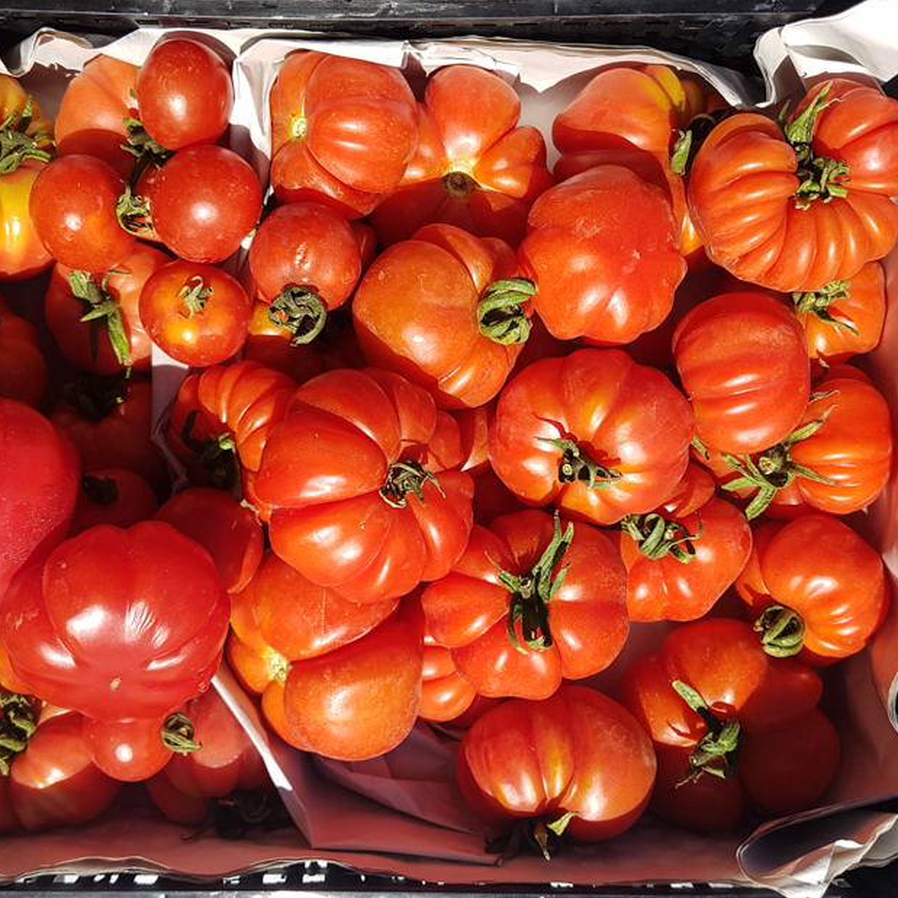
Measured from the camera, the green calyx on tomato at (537, 594) is 0.336 m away.
Straight-line distance, the small round tomato at (559, 766) to the green calyx on tomato at (537, 594): 0.067 m.
Along the optical axis, the small round tomato at (559, 766) is offset behind the deep red tomato at (115, 623) by 0.054 m.
The distance between the lens and pixel (296, 263) is 0.341 m.
A straight line from the deep red tomato at (115, 623) to pixel (610, 441) would be 0.157 m long.
Pixel (179, 92) sits 0.348 m from the camera.
